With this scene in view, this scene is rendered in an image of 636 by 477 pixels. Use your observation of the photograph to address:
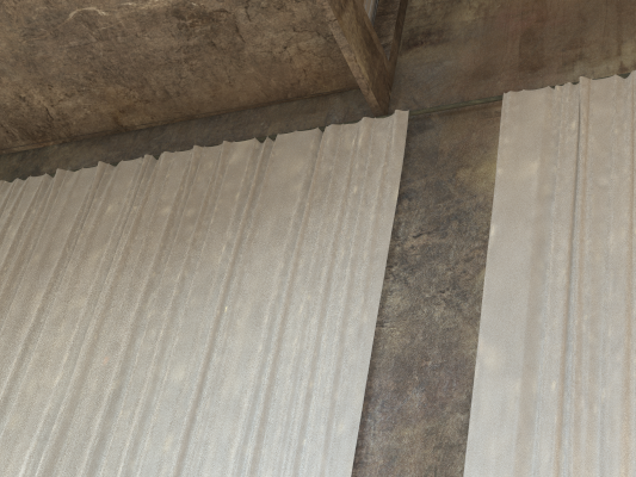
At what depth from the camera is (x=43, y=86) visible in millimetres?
12273

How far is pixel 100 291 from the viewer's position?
422 inches

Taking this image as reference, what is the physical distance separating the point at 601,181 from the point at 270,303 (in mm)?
3162

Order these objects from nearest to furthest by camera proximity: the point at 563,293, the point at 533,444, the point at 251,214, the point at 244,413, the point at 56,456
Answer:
the point at 533,444 < the point at 563,293 < the point at 244,413 < the point at 56,456 < the point at 251,214

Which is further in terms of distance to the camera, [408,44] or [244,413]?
[408,44]

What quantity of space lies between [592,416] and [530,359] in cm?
75

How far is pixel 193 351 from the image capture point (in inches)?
381

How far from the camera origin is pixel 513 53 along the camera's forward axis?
10.8m

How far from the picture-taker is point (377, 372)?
8.85 m

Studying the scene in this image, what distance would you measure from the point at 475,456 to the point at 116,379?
3653 mm

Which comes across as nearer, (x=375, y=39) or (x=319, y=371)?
(x=319, y=371)

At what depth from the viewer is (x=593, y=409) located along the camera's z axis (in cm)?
762

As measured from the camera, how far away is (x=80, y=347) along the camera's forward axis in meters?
10.3

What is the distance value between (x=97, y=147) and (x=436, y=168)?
4.48 metres

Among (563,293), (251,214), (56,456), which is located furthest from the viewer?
(251,214)

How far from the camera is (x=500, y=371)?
8.16 metres

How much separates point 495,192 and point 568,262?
1.18 meters

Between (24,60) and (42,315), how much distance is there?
117 inches

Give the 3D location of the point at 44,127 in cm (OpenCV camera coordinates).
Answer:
(-318, -129, 1281)

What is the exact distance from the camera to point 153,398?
9516 mm

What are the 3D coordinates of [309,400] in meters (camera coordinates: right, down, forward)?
(-0.07, 1.35, 8.76)

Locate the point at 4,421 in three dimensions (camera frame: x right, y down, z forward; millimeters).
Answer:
(-2917, 1724, 10111)

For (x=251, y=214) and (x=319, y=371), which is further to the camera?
(x=251, y=214)
